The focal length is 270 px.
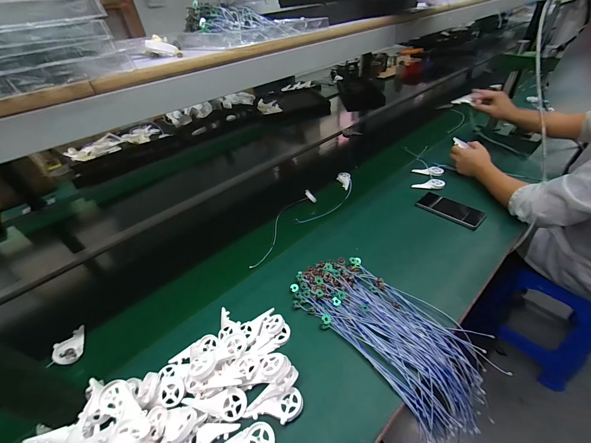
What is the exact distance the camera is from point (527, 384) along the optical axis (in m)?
1.049

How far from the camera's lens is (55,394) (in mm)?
401

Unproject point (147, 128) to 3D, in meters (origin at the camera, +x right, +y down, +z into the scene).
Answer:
(-0.744, -0.467, 1.338)

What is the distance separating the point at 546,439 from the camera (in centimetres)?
101.5

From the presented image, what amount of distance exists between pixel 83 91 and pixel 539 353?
5.096 ft

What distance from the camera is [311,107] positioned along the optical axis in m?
1.541

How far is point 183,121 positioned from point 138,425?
48.72 inches

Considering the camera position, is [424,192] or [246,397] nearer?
[246,397]

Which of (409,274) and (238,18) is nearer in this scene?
(238,18)

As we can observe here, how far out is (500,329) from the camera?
3.775ft

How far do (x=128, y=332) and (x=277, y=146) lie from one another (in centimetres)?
186.8

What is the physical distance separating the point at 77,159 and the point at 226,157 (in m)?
0.644

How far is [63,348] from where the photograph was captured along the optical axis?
0.529m

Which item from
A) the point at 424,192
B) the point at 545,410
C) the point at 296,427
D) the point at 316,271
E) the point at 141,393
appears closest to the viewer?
the point at 296,427

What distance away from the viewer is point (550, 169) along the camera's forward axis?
0.837m

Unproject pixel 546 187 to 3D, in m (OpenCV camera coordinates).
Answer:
(0.579, -0.078, 0.613)

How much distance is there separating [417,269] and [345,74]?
1732mm

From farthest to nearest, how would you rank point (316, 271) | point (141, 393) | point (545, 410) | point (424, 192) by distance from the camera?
1. point (545, 410)
2. point (424, 192)
3. point (316, 271)
4. point (141, 393)

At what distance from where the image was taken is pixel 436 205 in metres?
0.777

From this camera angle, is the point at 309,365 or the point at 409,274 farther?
the point at 409,274

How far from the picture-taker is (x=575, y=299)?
0.861 metres

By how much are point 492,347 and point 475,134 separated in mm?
930

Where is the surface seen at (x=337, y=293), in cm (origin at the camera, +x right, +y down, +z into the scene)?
(8.8, 15.0, 55.5)
